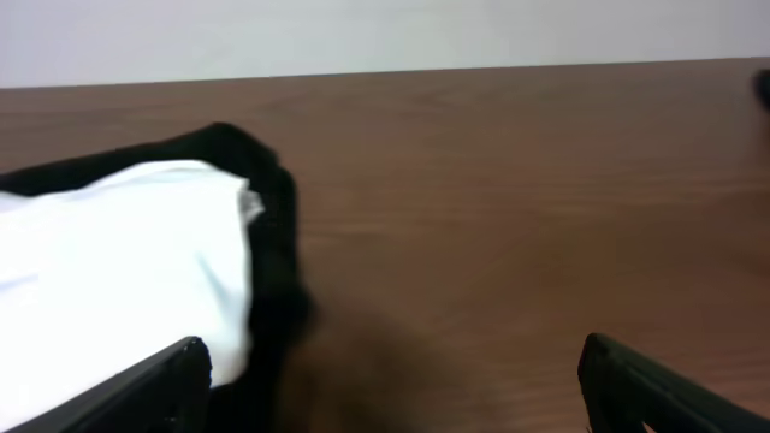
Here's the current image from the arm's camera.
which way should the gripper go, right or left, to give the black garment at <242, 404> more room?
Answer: right
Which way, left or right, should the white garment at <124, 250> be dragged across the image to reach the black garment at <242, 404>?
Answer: right
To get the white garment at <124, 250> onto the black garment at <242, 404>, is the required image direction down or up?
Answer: down
